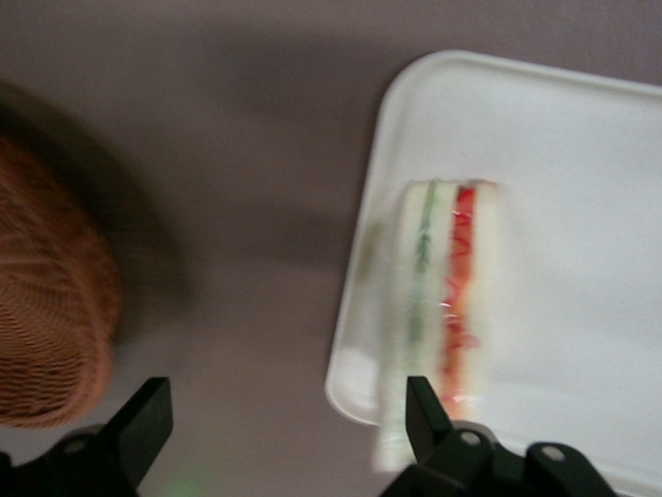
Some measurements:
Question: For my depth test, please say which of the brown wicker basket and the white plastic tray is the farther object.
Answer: brown wicker basket

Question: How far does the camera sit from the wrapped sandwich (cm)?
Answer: 20.3

